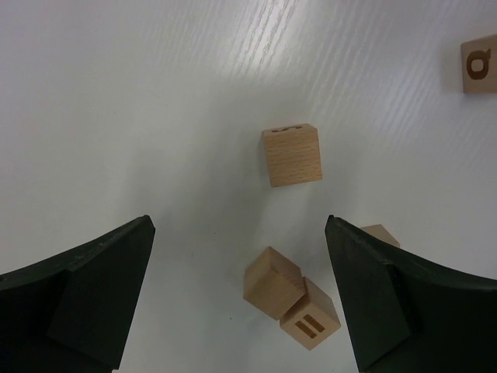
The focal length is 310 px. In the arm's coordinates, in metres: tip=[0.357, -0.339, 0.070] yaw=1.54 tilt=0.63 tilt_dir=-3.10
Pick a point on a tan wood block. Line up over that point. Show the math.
Tan wood block: pixel (292, 147)
Spot straight below the gripper: (245, 192)
Gap right in the picture ≈ 0.029 m
Gap up in the picture ≈ 0.034 m
Picture right, in the arm's axes = (cos(yaw), sin(yaw)) = (cos(1.54), sin(1.54)) = (0.031, 1.000)
Picture up, in the arm's axes = (-sin(yaw), cos(yaw)) = (-1.000, 0.031)
Move = gap right × picture right + gap up × picture up = 0.029 × (0.031, 1.000) + 0.034 × (-1.000, 0.031) = (-0.033, 0.030) m
Goal = tip + move = (0.357, -0.339) + (-0.033, 0.030) = (0.324, -0.309) m
Length of the move = √((-0.033)² + 0.030²) = 0.045 m
Lined up before moving (within 0.02 m)? 0.045 ≥ 0.02, so no
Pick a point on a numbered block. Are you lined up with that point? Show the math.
Numbered block: pixel (478, 52)
Spot straight below the gripper: (245, 192)
Gap right in the picture ≈ 0.131 m
Gap up in the picture ≈ 0.084 m
Picture right, in the arm's axes = (cos(yaw), sin(yaw)) = (cos(1.54), sin(1.54)) = (0.031, 1.000)
Picture up, in the arm's axes = (-sin(yaw), cos(yaw)) = (-1.000, 0.031)
Move = gap right × picture right + gap up × picture up = 0.131 × (0.031, 1.000) + 0.084 × (-1.000, 0.031) = (-0.080, 0.134) m
Goal = tip + move = (0.357, -0.339) + (-0.080, 0.134) = (0.277, -0.205) m
Length of the move = √((-0.080)² + 0.134²) = 0.156 m
Lined up (within 0.02 m)? 0.156 ≥ 0.02, so no
